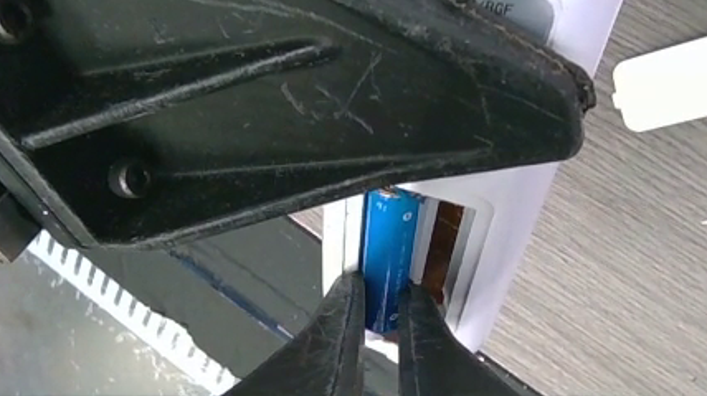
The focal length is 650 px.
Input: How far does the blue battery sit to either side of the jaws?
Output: 2 millimetres to the right.
